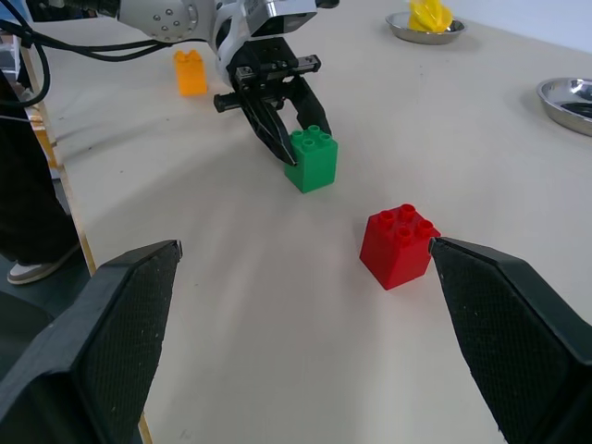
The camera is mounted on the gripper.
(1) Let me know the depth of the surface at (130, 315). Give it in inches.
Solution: 2.8 inches
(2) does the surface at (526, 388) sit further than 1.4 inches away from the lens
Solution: Yes
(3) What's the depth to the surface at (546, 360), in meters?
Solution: 0.060 meters
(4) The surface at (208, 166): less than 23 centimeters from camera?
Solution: No
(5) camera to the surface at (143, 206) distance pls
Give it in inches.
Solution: 11.0 inches
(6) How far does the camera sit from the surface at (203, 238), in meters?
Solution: 0.258 meters
